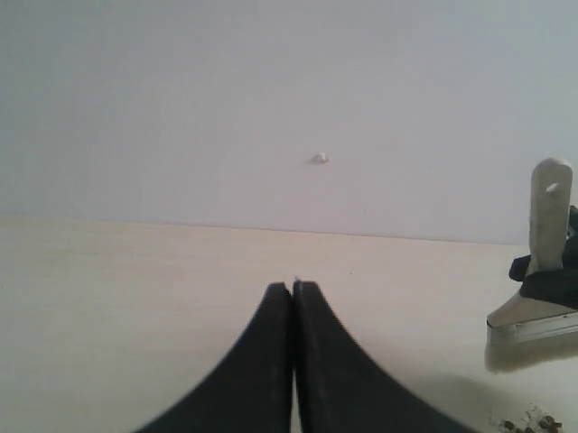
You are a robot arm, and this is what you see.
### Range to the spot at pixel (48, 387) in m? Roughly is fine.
0.34 m.

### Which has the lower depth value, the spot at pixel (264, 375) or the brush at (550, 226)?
The spot at pixel (264, 375).

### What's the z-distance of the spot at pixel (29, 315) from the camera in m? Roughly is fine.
0.41 m.

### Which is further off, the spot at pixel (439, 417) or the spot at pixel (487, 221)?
The spot at pixel (487, 221).

